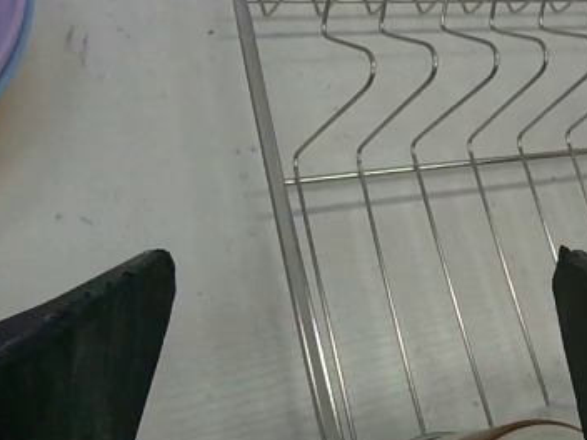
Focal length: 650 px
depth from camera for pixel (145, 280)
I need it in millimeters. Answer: About 142 millimeters.
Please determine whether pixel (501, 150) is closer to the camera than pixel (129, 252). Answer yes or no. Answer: No.
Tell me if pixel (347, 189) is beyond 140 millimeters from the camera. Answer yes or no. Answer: Yes.
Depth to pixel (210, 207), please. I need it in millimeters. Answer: Pixel (210, 207) sits about 319 millimeters away.
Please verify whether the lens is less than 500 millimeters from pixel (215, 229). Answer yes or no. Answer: Yes.
